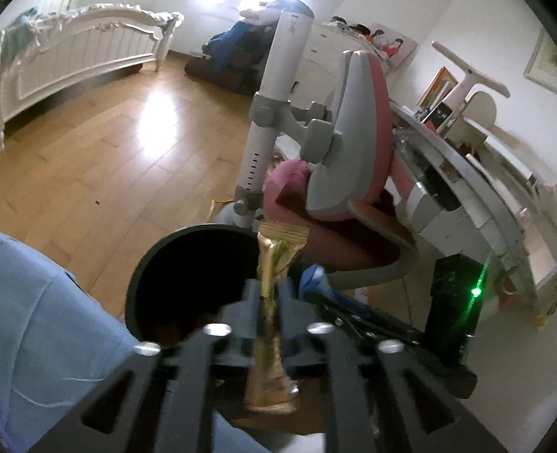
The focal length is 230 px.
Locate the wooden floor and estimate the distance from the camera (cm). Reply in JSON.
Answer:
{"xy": [106, 159], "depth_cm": 83.1}

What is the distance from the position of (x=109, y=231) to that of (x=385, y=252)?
0.88 meters

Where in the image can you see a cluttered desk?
[496,174]

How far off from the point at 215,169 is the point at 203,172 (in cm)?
8.7

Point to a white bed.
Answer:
(68, 66)

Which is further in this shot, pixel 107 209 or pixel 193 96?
pixel 193 96

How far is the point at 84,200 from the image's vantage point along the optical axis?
0.66 metres

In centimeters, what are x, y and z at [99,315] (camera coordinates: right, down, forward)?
(-11.9, 6.0, 10.9)

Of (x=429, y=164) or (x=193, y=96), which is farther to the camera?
(x=193, y=96)

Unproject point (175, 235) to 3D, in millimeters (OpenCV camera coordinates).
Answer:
(-144, 13, 298)

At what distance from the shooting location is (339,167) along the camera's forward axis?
1.469ft

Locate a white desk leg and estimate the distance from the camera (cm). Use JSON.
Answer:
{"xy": [262, 137], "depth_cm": 56.3}

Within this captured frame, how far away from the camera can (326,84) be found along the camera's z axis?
1.74 m

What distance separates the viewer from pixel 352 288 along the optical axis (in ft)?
1.75

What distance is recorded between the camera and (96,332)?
0.10 metres

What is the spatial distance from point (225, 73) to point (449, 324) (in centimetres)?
254.9

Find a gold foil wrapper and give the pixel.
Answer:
[273, 264]

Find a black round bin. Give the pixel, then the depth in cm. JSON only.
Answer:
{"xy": [150, 275], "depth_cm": 26.1}

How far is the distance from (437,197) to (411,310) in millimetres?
566

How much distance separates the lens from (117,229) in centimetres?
68.5

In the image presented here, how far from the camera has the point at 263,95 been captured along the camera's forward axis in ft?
1.61

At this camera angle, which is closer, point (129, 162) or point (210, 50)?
point (129, 162)

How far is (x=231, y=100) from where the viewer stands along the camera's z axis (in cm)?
194.8
